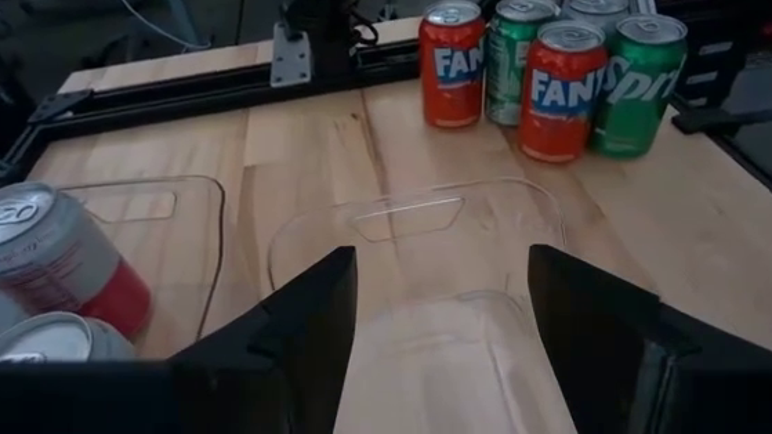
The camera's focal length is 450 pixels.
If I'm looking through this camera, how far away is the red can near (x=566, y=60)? roughly 36.0 centimetres
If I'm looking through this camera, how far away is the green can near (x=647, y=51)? roughly 35.8 centimetres
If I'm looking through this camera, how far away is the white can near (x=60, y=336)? roughly 20.5 centimetres
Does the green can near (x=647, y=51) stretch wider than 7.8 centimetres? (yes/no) no
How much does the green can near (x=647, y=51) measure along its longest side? roughly 12.8 centimetres
